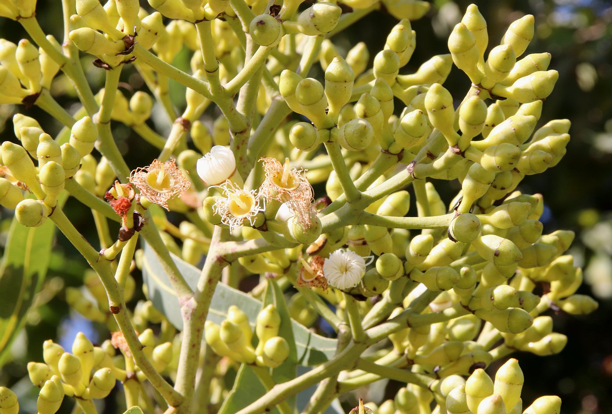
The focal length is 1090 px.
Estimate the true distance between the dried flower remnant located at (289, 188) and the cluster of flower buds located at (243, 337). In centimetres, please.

3.6 cm

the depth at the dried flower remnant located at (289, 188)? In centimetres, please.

15.7 cm

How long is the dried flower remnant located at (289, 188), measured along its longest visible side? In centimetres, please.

1.2 cm

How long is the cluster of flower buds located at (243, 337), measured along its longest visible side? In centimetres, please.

1.4 cm

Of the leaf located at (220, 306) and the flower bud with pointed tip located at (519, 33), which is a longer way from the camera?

The leaf

